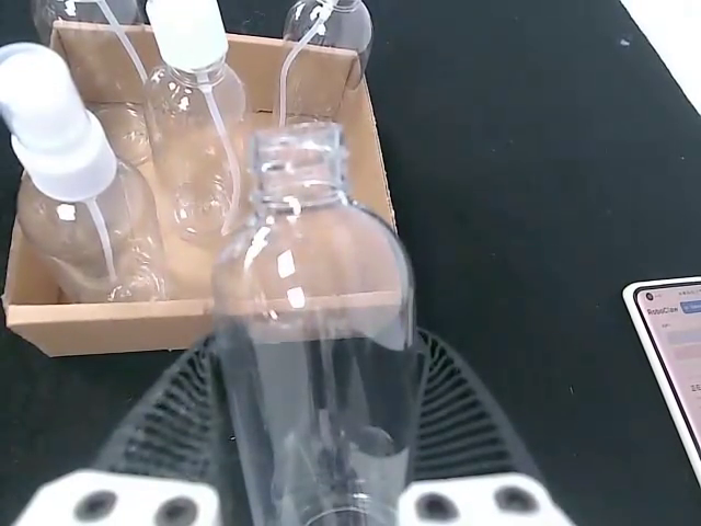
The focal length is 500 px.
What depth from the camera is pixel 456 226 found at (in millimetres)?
304

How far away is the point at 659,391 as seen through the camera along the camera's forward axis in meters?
0.28

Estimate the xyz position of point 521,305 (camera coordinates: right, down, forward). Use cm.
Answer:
(10.3, 2.7, 28.9)

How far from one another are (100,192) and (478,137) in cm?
25.7

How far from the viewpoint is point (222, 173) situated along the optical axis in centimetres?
22.1

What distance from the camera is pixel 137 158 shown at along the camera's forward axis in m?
0.28

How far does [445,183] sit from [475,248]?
1.85 inches

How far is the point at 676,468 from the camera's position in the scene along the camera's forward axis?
264mm

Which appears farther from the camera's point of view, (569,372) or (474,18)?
(474,18)

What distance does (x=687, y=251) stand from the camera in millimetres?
333

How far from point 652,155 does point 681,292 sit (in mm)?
111

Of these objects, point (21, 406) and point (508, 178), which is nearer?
point (21, 406)

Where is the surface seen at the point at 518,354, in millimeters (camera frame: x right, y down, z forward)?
(96, 53, 275)

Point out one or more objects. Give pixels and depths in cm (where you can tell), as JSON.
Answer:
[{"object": "clear bottle", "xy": [312, 318]}, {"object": "cardboard box", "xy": [198, 312], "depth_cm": 19.9}, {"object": "phone-like screen", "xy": [670, 351], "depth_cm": 29.2}]

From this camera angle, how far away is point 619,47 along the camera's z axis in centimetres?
41.9

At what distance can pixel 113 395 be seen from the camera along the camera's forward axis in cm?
22.3

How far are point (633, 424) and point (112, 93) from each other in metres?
0.34

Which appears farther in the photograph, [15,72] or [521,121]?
[521,121]
